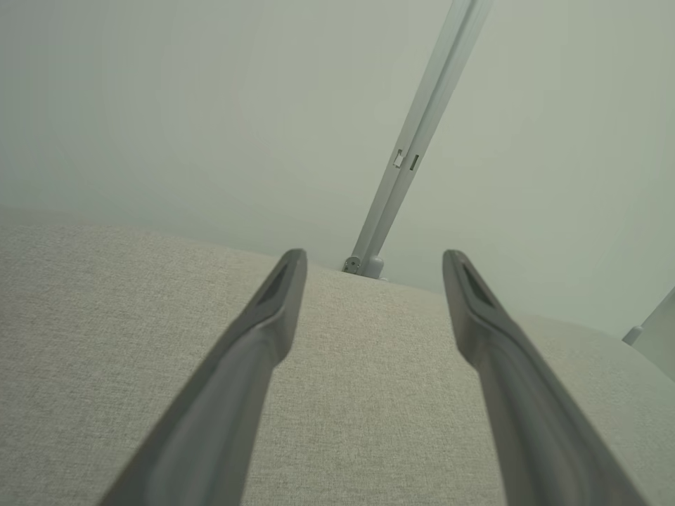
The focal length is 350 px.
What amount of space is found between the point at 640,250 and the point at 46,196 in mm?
1408

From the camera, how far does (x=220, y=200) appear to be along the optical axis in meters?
0.702

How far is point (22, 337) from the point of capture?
25.2 cm

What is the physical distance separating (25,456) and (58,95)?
611 millimetres

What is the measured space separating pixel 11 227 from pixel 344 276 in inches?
14.23

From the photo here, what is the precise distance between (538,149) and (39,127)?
0.958 meters

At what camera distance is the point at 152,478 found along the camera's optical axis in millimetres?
52

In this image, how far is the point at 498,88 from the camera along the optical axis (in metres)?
0.646

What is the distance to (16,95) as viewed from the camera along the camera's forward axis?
57.3cm

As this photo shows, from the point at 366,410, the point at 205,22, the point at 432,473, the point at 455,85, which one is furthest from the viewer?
the point at 455,85

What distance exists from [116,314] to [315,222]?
0.488 meters

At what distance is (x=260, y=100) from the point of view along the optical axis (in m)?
0.615

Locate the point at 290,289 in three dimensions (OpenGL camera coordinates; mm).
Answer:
(-12, -9, -90)

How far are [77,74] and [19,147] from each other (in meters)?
0.176

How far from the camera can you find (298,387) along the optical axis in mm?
283

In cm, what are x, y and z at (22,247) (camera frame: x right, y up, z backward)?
(-29.3, 0.5, -33.4)

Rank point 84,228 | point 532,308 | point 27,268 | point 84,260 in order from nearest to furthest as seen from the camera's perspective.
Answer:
point 27,268, point 84,260, point 84,228, point 532,308

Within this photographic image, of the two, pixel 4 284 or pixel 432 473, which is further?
pixel 4 284

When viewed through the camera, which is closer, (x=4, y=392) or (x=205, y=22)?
(x=4, y=392)

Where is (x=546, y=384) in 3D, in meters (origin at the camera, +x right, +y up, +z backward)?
(0.040, -0.025, -0.062)

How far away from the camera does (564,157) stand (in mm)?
728

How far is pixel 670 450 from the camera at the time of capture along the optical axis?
1.167 feet

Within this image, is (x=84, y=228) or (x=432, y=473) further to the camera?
(x=84, y=228)
